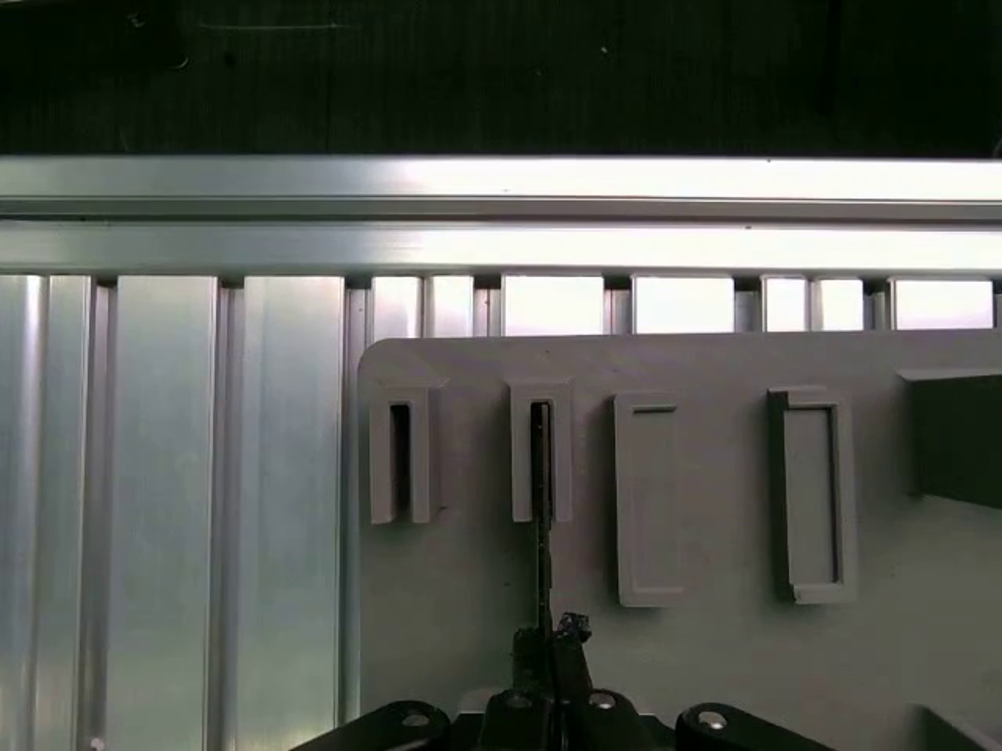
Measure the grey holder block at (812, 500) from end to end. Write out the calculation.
Physical size ≈ 5.9 cm
Endpoints: (808, 386), (817, 602)
Size in pixels = √((817 − 808)² + (602 − 386)²) = 216 px
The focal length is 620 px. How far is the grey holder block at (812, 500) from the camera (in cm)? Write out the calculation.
Distance = focal length × physical size / size in pixels = 620 × 5.9 / 216 = 16.9 cm
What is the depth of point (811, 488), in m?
0.170
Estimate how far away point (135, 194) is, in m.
0.187
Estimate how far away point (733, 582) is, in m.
0.179
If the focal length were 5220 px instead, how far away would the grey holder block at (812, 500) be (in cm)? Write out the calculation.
Distance = focal length × physical size / size in pixels = 5220 × 5.9 / 216 = 142.6 cm
